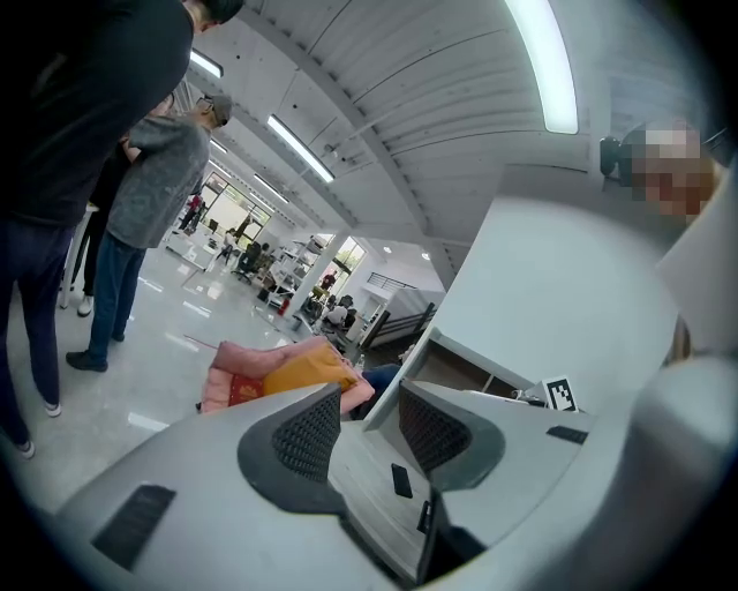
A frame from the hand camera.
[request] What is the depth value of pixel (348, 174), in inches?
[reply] 98.6 in
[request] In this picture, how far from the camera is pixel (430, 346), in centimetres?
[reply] 80.5 cm
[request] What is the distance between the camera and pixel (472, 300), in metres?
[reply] 0.817 m
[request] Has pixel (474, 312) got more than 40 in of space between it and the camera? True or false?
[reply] false
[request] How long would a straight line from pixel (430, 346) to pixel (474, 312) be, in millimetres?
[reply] 278 mm
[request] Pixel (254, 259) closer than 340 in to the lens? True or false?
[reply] true
